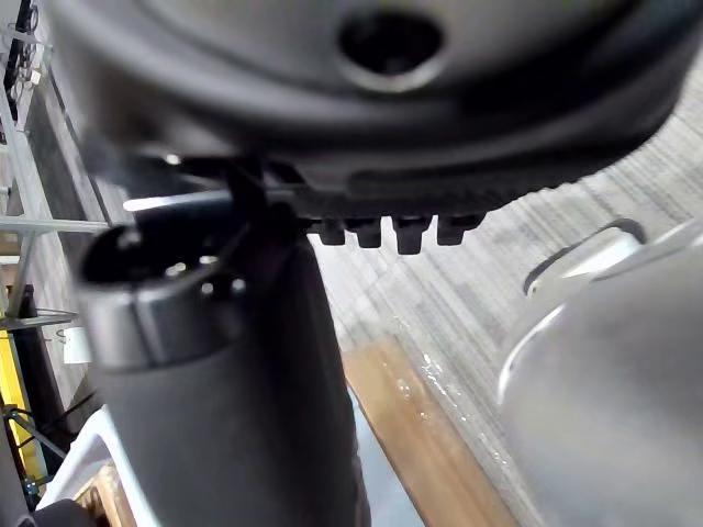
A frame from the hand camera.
The distance between the camera and pixel column 616, row 182 comes out to 54 centimetres.
The distance between the camera and pixel column 368, row 100 comes out to 5 centimetres.
The distance between the camera and pixel column 457, row 449 comes out to 68 centimetres.
The distance between the camera and pixel column 372, row 186 comes out to 6 centimetres.
The distance between the camera and pixel column 445, row 286 comes out to 70 centimetres.
The distance between the camera and pixel column 383, row 292 comes out to 78 centimetres.
Pixel column 166, row 94 lies at roughly 5 centimetres from the camera.
